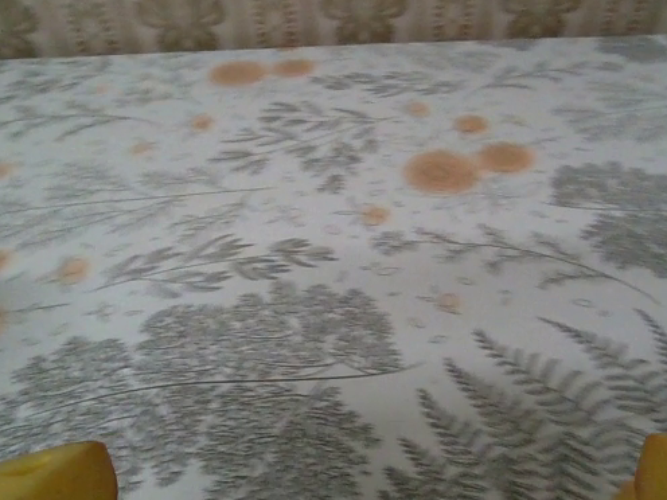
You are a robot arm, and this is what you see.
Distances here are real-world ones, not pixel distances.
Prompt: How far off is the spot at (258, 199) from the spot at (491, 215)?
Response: 4.8 inches.

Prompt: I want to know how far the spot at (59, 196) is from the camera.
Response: 11.6 inches.

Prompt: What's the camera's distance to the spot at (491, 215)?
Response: 10.5 inches.

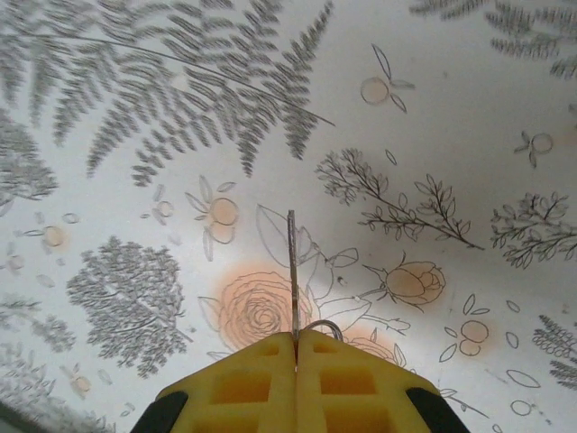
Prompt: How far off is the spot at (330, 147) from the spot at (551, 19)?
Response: 2.8 inches.

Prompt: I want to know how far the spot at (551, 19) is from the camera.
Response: 3.9 inches.

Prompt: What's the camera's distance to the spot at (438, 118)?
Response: 4.3 inches.

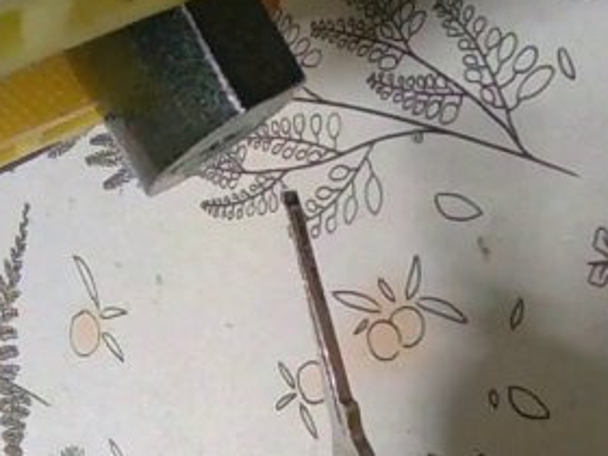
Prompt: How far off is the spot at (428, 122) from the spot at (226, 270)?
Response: 1.5 inches.

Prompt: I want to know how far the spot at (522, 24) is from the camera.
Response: 3.7 inches.

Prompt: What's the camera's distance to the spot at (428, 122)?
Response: 4.0 inches.

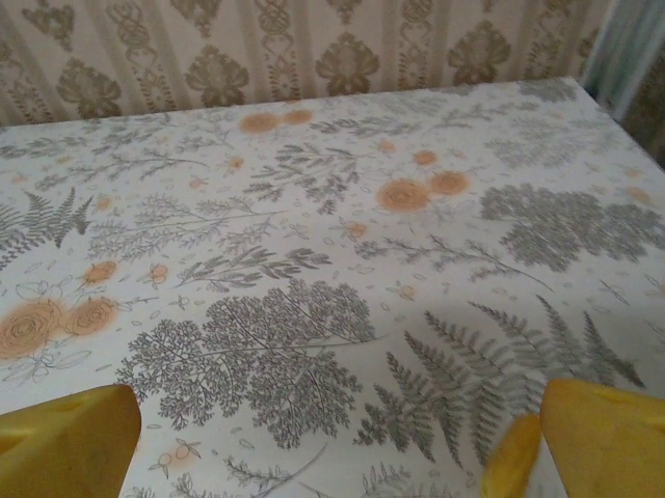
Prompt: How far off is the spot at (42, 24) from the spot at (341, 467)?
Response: 18.6 inches.

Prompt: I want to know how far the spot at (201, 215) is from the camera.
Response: 12.9 inches.

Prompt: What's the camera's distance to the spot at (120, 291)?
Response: 11.1 inches.

